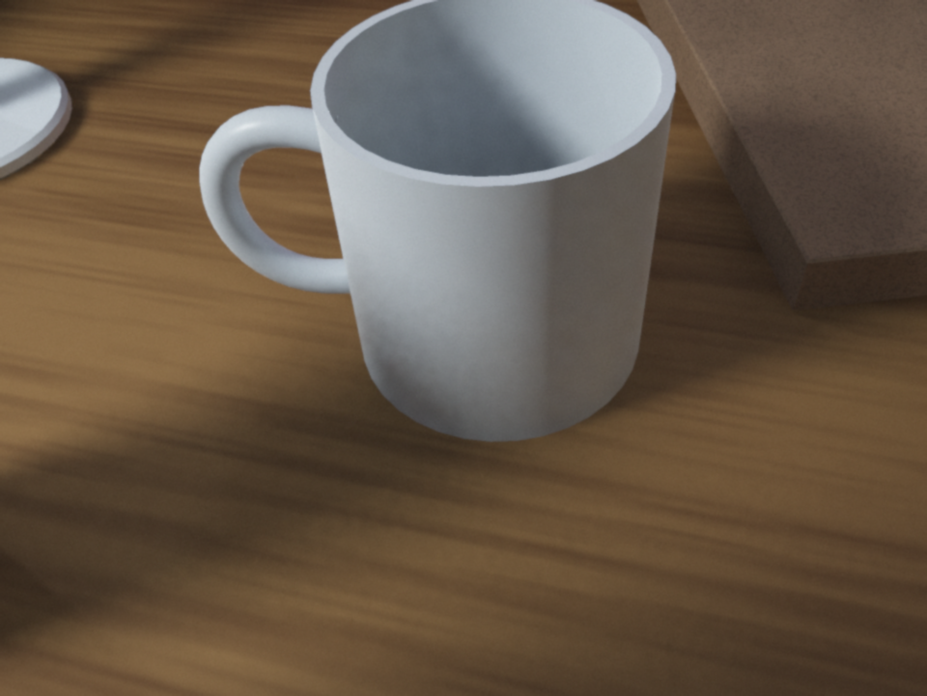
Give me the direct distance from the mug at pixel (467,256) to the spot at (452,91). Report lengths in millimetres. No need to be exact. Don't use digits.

Seventy-seven millimetres.

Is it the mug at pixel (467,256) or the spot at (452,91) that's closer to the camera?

The mug at pixel (467,256).

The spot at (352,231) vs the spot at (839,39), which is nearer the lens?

The spot at (352,231).

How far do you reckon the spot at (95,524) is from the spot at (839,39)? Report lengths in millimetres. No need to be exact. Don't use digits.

Two hundred ninety-seven millimetres.

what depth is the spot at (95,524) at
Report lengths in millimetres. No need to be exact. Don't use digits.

Two hundred twenty-seven millimetres.

